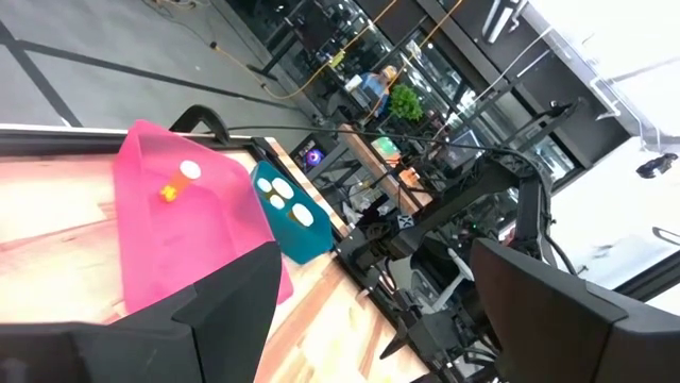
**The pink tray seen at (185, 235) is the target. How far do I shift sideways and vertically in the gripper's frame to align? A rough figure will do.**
9 inches left / 6 inches down

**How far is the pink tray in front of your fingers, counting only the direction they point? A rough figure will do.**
13 inches

